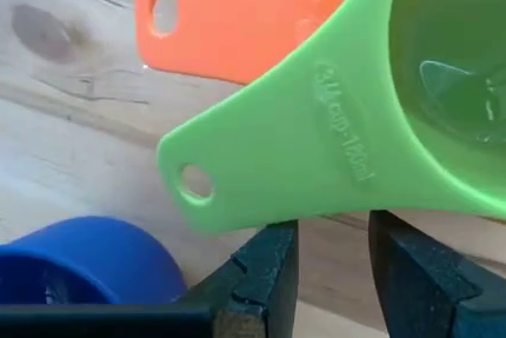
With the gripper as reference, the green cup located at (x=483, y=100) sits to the right.
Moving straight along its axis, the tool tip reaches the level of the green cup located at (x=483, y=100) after 3 cm.
